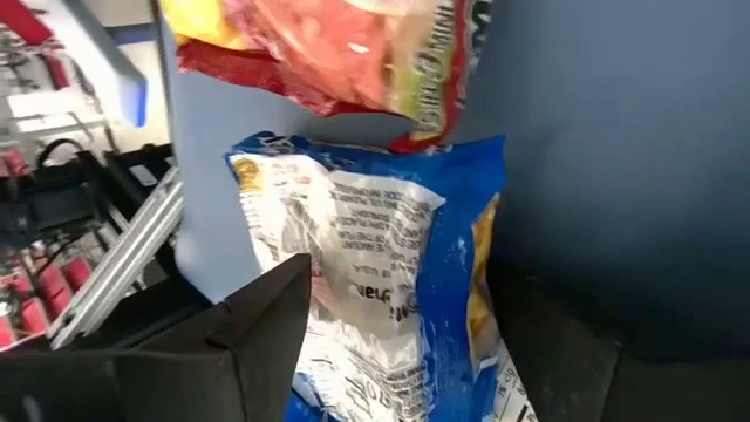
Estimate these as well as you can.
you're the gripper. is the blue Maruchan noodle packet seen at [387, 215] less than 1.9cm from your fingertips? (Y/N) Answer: N
